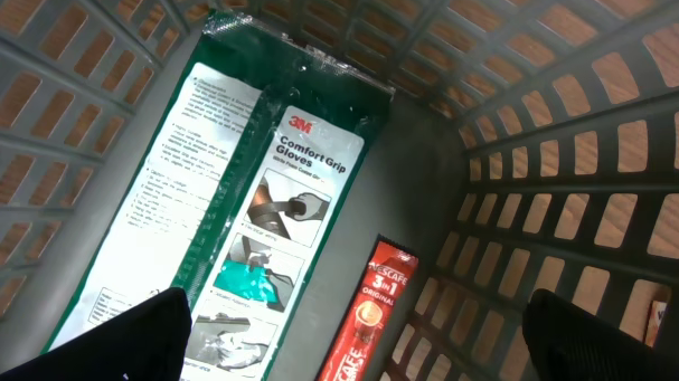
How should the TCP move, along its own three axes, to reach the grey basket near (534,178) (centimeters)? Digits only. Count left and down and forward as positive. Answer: -10.9, 2.3, 12.6
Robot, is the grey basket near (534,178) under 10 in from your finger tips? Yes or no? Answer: yes
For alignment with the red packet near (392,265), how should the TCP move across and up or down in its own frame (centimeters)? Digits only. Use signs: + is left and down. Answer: -2.9, 10.5
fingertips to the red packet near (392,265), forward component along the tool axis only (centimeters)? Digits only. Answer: 14.6
